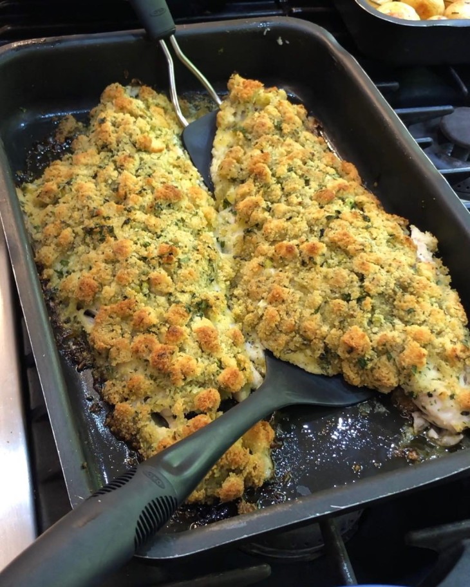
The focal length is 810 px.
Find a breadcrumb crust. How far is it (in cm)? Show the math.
Location: (144, 280)
Edge pixels: (102, 93), (221, 499)
Span in the image = √((221 - 102)² + (499 - 93)²) = 423 px
Actual span ≈ 35.1 cm
Distance from the camera = focal length · actual span / span in the image = 810 · 35.1 / 423 = 67.2 cm
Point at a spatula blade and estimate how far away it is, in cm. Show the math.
Location: (310, 385)
Edge pixels: (266, 374), (369, 398)
Span in the image = √((369 - 266)² + (398 - 374)²) = 106 px
Actual span ≈ 8.5 cm
Distance from the camera = focal length · actual span / span in the image = 810 · 8.5 / 106 = 65.0 cm
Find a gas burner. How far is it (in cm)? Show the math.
Location: (300, 540)
Edge pixels: (243, 550), (357, 523)
Span in the image = √((357 - 243)² + (550 - 523)²) = 117 px
Actual span ≈ 9.2 cm
Distance from the camera = focal length · actual span / span in the image = 810 · 9.2 / 117 = 63.7 cm
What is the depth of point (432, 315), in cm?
65.0
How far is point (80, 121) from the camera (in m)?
0.816
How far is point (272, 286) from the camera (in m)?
0.675
